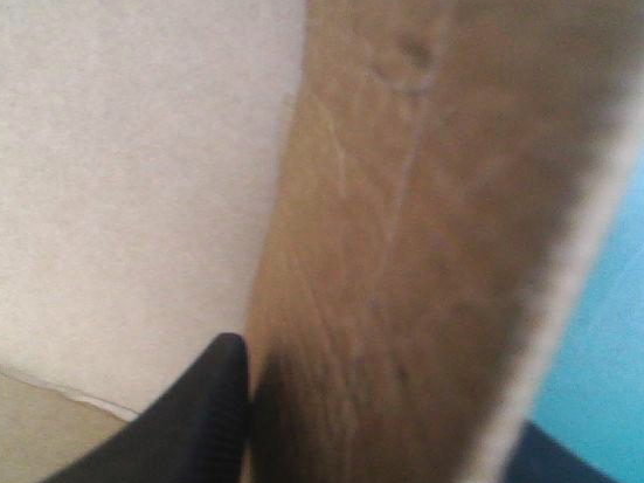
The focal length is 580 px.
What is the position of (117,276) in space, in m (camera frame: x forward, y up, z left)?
(0.160, -0.010, 0.056)

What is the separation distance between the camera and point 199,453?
80 mm

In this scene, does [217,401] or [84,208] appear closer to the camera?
[217,401]

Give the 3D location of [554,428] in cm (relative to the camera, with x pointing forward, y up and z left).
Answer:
(16.1, -5.1, -6.4)

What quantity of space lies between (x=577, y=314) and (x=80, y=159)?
0.443 ft

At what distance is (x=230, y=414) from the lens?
0.101 metres

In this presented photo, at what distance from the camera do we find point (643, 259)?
0.143 metres

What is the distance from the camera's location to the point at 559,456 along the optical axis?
7.8cm

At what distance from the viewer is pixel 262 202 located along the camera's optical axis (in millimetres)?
144

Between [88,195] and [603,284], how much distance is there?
0.445 ft

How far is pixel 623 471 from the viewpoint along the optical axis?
0.159m

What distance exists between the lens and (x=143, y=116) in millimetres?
145

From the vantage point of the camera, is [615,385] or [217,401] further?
[615,385]

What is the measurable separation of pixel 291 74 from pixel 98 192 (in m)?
0.061

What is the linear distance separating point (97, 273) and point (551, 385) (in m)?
0.127

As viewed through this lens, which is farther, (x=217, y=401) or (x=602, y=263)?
(x=602, y=263)

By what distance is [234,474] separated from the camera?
0.352 ft

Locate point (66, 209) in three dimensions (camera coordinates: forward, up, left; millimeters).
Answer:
(157, 9, 69)

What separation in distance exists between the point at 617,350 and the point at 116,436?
125mm

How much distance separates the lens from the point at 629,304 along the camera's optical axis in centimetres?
14.7
